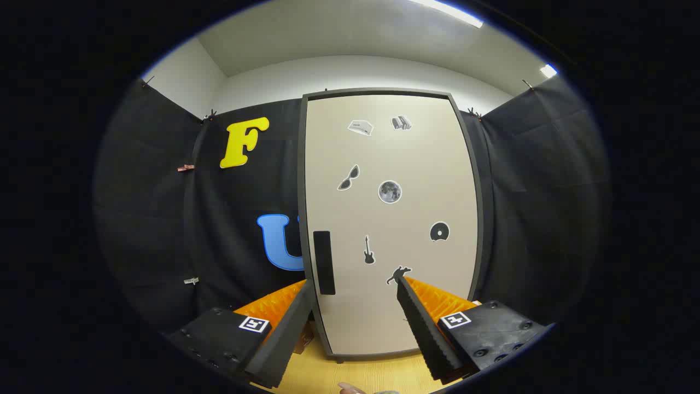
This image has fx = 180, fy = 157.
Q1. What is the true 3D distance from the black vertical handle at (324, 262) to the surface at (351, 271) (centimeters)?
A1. 6

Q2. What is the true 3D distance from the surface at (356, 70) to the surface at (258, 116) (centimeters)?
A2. 78

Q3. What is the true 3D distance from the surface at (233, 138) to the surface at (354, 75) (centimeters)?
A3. 90

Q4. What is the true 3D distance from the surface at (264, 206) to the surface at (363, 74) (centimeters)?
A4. 116

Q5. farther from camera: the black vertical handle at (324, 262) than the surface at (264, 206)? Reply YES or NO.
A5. NO

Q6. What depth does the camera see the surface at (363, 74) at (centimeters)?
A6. 93

